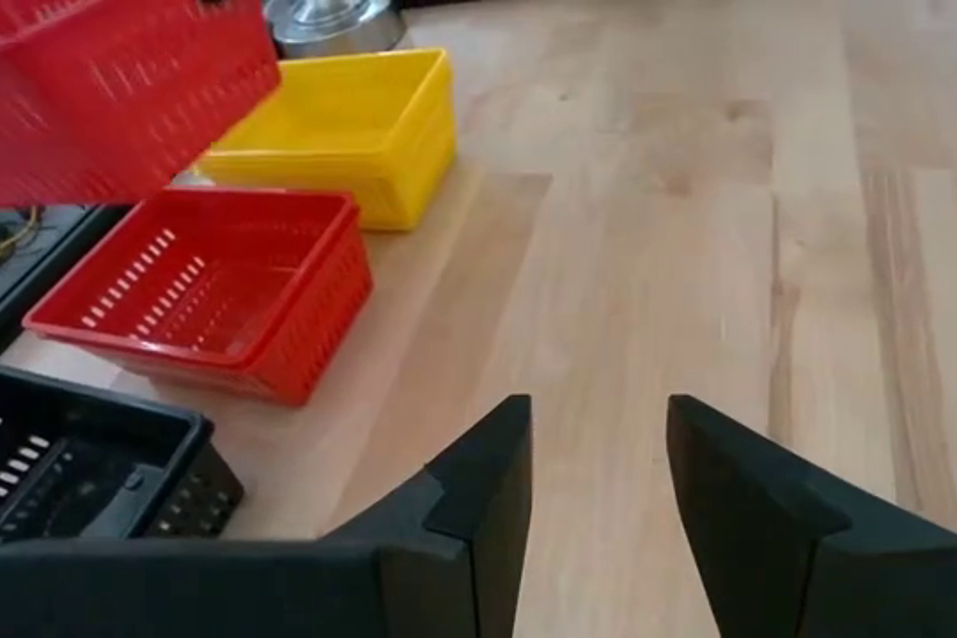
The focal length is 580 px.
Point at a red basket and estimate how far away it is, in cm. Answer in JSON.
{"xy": [213, 295], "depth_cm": 36.3}
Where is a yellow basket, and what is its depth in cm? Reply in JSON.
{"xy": [351, 132], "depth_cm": 43.4}
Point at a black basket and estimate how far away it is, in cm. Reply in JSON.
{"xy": [100, 466], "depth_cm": 29.6}
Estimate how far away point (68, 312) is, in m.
0.307
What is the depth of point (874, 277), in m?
0.283
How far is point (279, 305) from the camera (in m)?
0.264
